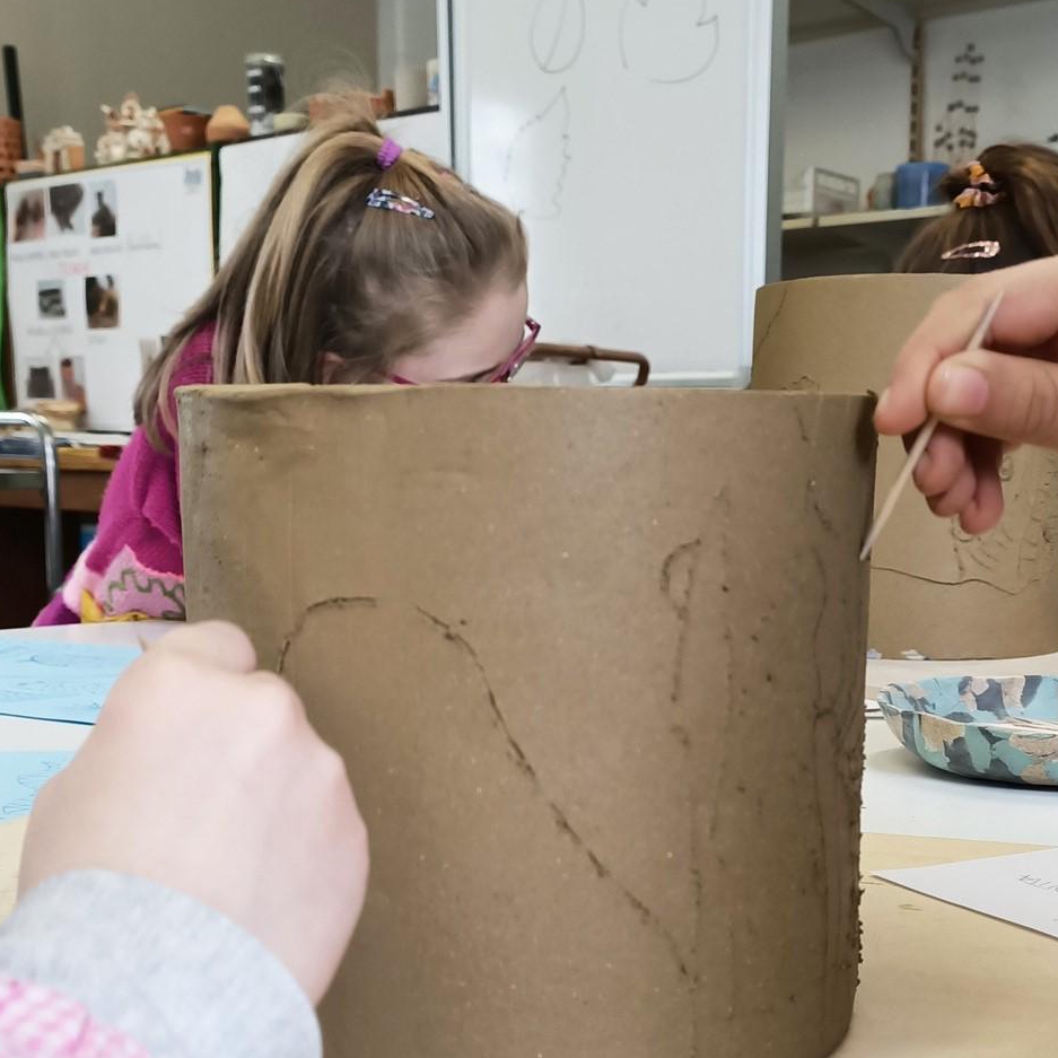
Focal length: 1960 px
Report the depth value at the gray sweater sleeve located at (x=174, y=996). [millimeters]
382 millimeters
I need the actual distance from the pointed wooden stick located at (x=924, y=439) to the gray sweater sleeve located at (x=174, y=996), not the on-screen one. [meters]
0.227 meters
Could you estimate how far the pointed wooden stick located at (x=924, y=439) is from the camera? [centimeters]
49.3 centimeters
